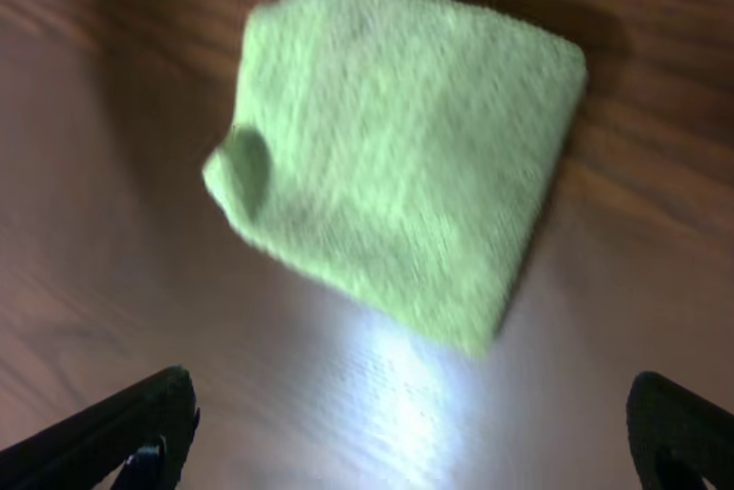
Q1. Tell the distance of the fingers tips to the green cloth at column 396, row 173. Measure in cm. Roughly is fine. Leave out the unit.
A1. 10

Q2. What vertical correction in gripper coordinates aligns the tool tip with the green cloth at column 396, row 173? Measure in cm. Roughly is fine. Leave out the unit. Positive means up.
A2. 2

